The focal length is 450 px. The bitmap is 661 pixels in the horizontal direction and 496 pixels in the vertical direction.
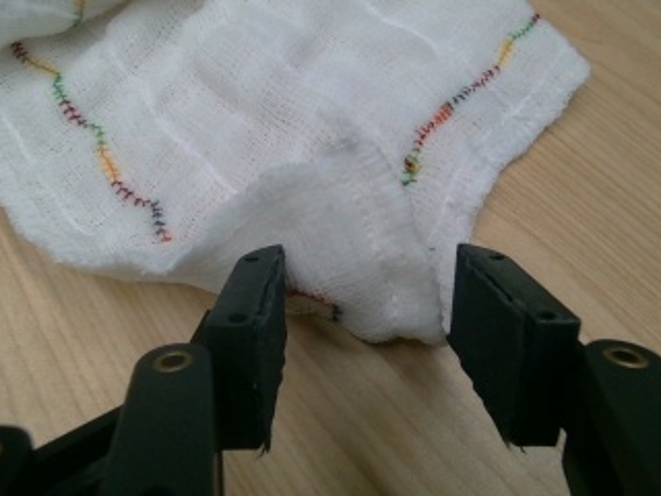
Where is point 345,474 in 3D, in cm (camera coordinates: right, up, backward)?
(0.4, -5.2, -10.3)

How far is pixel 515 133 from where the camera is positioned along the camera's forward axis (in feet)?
0.492

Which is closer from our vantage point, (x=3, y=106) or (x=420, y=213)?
(x=420, y=213)

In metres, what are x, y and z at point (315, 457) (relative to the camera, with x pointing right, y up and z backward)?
(-0.004, -0.049, -0.104)

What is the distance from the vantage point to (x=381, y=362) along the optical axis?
0.115m

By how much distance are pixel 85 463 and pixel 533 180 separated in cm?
14.0

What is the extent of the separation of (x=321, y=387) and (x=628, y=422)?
71 millimetres

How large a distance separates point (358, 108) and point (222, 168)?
0.157 feet

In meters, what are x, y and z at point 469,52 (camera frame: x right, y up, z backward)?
(0.049, 0.069, -0.157)

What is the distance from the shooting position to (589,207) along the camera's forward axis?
142mm

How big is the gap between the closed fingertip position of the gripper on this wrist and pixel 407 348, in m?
0.023

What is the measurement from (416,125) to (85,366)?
0.377ft

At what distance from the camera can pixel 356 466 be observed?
10.4cm

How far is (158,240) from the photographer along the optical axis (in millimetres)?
116

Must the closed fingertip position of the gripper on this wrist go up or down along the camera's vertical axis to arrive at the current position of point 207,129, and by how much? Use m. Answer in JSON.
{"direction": "up", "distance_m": 0.043}

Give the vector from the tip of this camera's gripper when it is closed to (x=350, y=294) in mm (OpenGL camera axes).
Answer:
(-5, -3, 20)

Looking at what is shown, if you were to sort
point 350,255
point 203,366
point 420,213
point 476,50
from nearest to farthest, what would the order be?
point 203,366 → point 350,255 → point 420,213 → point 476,50

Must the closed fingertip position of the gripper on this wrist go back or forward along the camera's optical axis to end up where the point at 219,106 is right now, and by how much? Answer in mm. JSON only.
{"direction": "forward", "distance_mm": 27}

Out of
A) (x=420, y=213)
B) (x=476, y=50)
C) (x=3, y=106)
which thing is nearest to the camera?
(x=420, y=213)

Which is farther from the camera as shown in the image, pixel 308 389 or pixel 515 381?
pixel 308 389

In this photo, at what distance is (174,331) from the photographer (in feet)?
0.372

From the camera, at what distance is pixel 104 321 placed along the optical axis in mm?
113

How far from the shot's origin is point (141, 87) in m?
0.141

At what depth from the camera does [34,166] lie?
0.428ft

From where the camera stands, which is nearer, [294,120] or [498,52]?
[294,120]

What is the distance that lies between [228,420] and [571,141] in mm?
145
